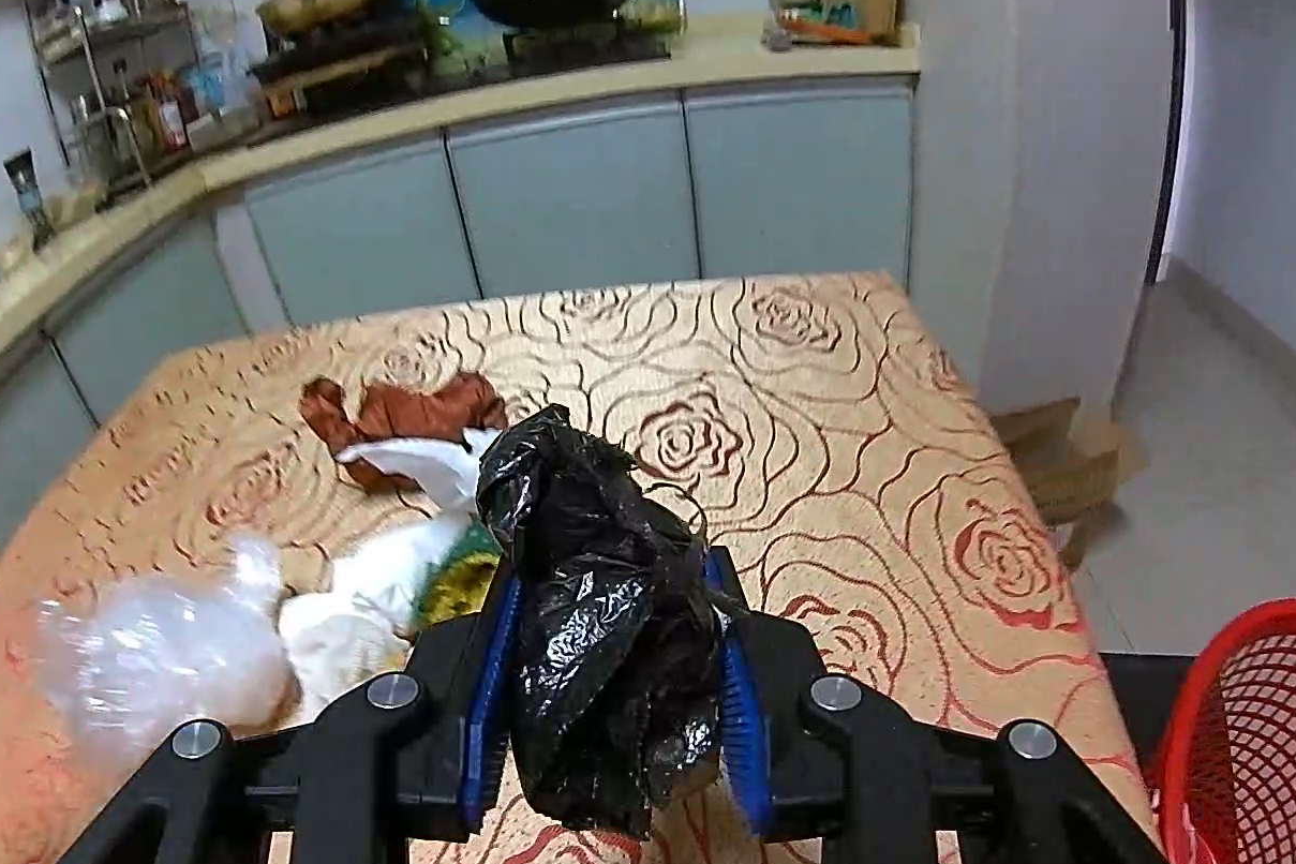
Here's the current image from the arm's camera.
Side to side, the width of the black plastic bag is about 3 cm.
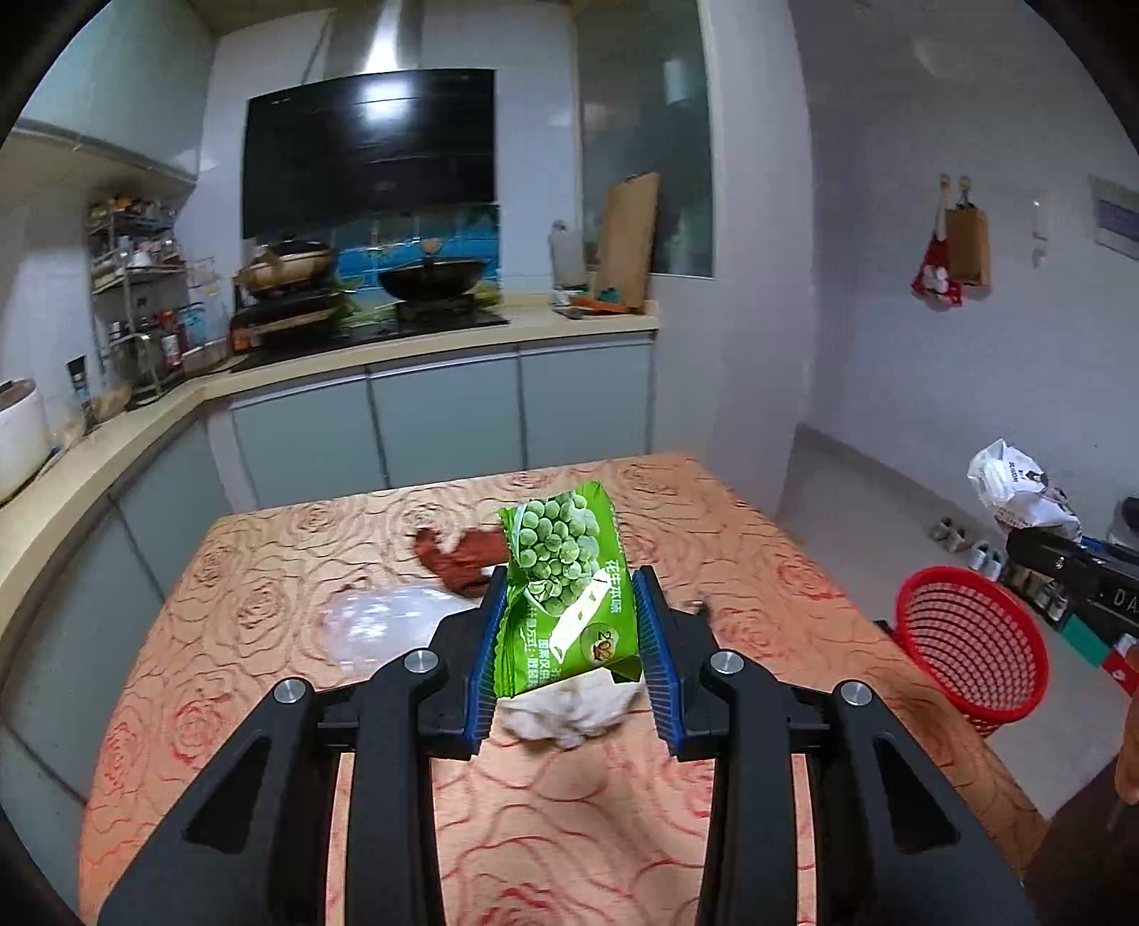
Side to side, the width of the green pea packet is about 3 cm.
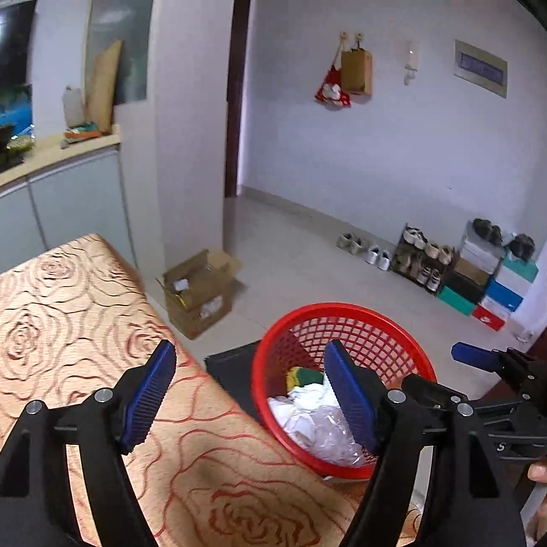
Side to side, the width of the cardboard box seen at (195, 308) is about 37 cm.
